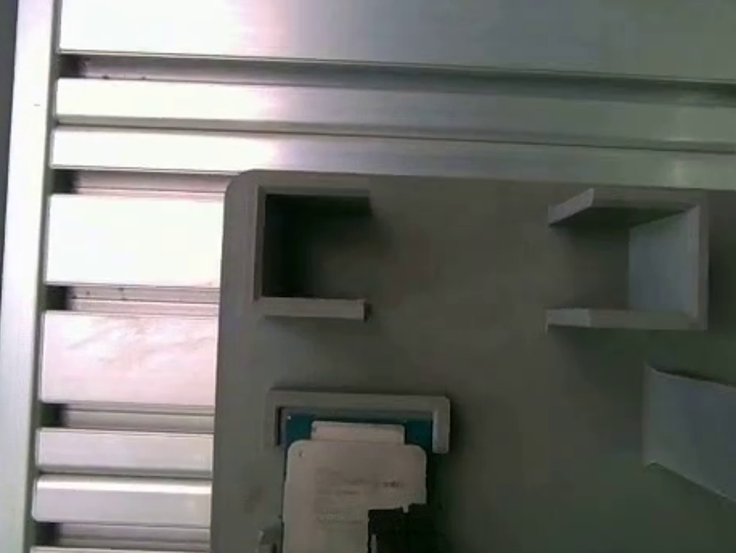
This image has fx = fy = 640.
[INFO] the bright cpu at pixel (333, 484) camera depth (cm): 19.3
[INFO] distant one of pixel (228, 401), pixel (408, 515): pixel (228, 401)
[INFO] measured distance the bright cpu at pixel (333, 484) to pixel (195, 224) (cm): 9.8
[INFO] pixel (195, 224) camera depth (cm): 21.8
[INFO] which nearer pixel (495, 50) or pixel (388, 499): pixel (388, 499)
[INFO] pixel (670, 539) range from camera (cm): 21.0
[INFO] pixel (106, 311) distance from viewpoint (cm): 21.9
